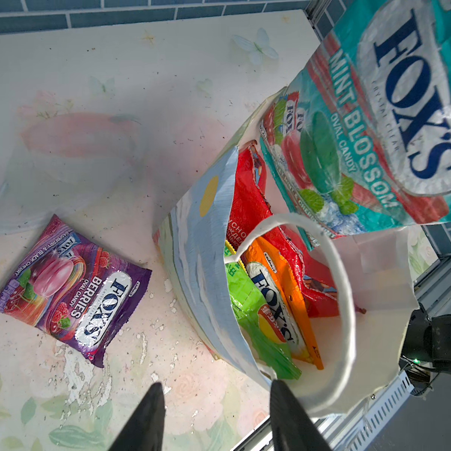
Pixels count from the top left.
Q1. If the camera had to face the teal pack seen at (380, 155) squarely, which way would it rotate, left or right?
A1. right

Q2. The teal pack seen at (380, 155) should sit in the middle of the final image. Trimming is not allowed, only adding canvas: which side, right or left?
A2. right

Q3. If depth keying removed only the more distant of the teal pack seen at (380, 155) and the orange pack seen at (269, 271), would the orange pack seen at (269, 271) stay in the picture?
A3. no

Q4. Moving straight at a fixed speed, which of the teal pack seen at (380, 155) or the purple pack seen at (74, 290) would take the camera fewer seconds to touch?
A4. the teal pack

